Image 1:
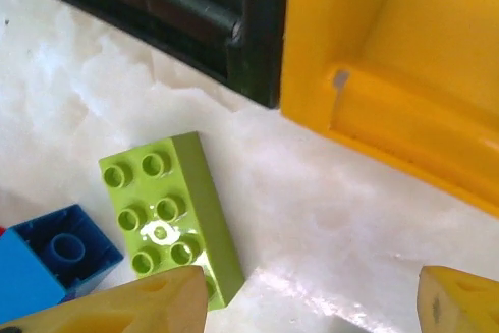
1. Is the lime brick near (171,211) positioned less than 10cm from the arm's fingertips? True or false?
true
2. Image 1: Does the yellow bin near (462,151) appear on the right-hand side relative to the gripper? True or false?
true
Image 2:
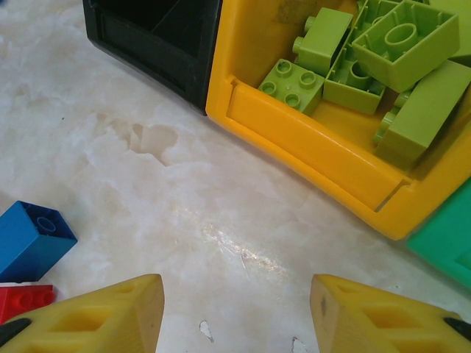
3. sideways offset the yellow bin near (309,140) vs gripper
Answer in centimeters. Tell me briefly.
3.4cm to the right, approximately.
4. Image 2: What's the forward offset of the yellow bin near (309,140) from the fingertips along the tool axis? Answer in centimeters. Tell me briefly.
Roughly 6.1cm ahead of the tips.
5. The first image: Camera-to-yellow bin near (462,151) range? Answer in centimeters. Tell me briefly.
That's 9.6cm.
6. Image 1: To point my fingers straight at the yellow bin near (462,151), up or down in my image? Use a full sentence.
Shift up, then it points at the yellow bin near (462,151).
